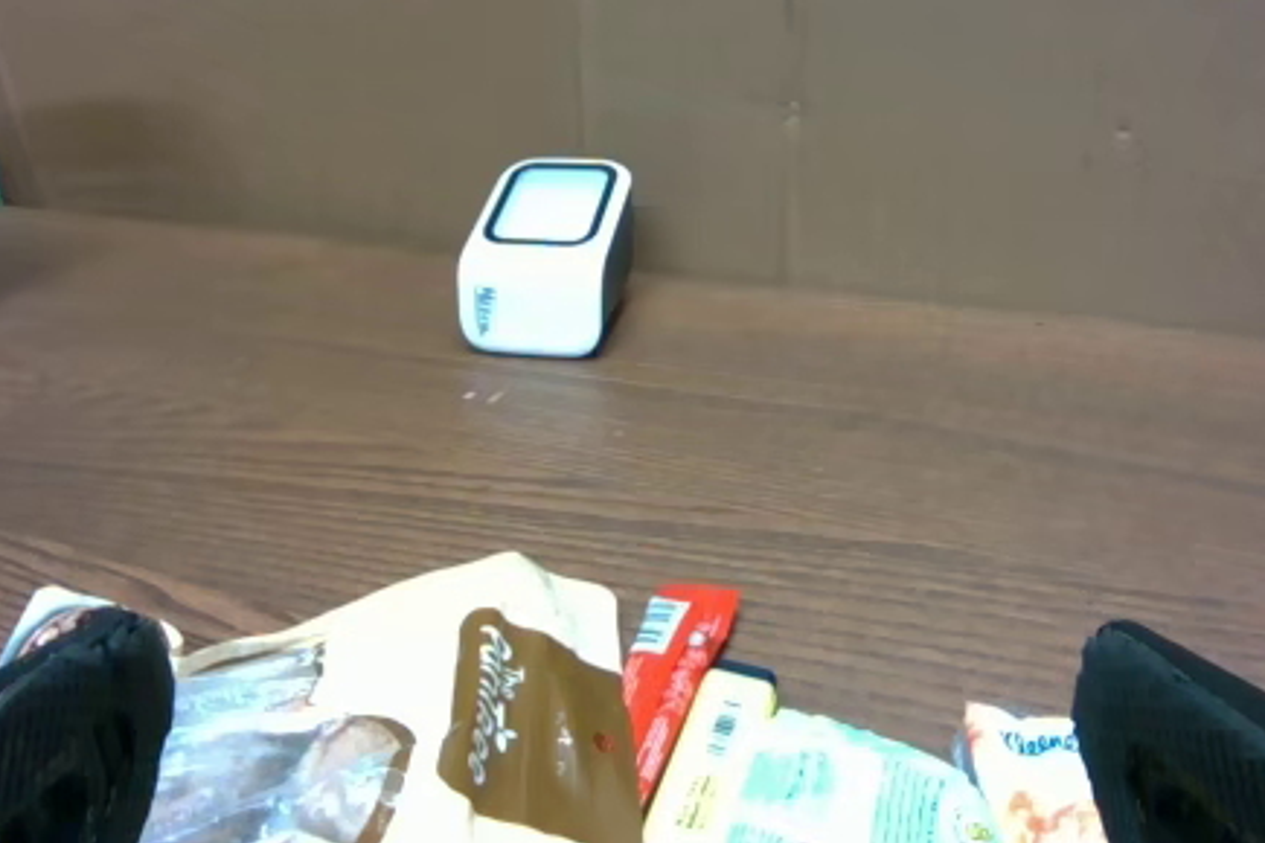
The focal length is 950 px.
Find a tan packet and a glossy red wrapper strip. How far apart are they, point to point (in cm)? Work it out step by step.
Tan packet: at (414, 719), depth ≈ 26.9 cm
Glossy red wrapper strip: at (690, 611), depth ≈ 35.1 cm
Gap in the image plane ≈ 8.5 cm
Depth gap = 35.1 - 26.9 = 8.2 cm
Total distance = √(gap in the image plane² + depth gap²) = √(8.5² + 8.2²) = 11.8 cm
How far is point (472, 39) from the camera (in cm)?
67.2
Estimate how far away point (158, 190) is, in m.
0.869
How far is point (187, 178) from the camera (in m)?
0.849
